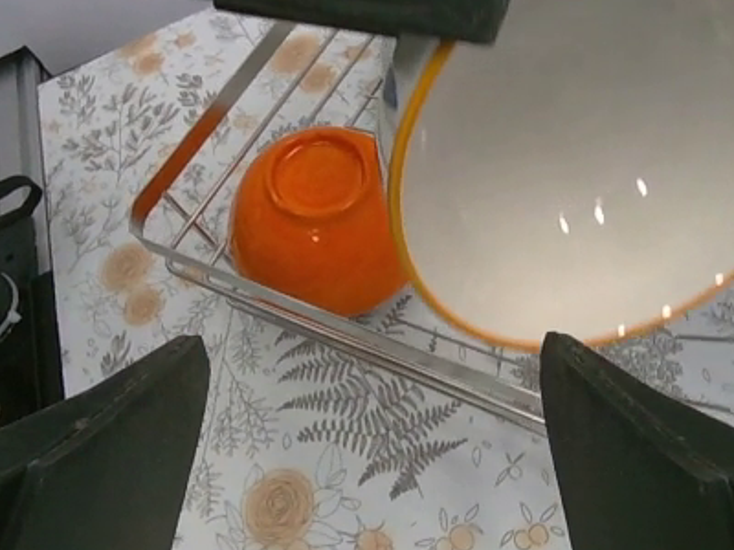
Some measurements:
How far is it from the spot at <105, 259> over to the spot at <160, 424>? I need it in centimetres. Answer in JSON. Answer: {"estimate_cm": 42.5}
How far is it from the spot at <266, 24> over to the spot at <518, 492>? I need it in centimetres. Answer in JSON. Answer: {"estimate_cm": 44.5}
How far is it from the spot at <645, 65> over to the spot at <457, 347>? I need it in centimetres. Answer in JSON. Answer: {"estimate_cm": 24.7}
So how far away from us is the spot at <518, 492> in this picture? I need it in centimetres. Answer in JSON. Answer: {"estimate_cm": 35.5}
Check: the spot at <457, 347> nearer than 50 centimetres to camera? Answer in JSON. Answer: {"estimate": true}
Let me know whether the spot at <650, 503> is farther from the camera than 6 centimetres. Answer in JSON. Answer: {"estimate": true}
